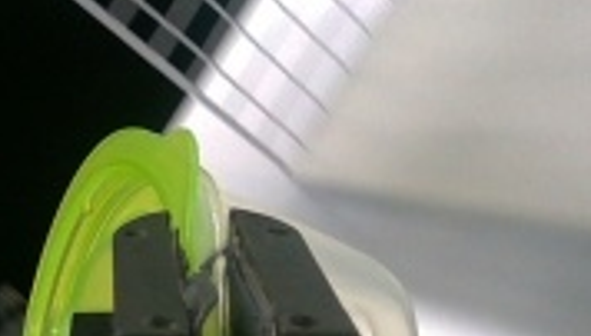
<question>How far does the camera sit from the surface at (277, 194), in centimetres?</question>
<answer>I'd estimate 42.7 centimetres.</answer>
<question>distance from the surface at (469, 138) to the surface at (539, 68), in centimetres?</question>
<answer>Best guess: 3.8 centimetres.</answer>
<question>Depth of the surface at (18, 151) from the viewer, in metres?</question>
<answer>Around 0.958 metres.</answer>
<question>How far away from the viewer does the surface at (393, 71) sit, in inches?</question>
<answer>Maybe 15.5 inches.</answer>
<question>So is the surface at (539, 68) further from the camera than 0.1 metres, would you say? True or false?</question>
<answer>True</answer>
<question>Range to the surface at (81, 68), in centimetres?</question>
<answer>The camera is 98.4 centimetres from the surface at (81, 68).</answer>
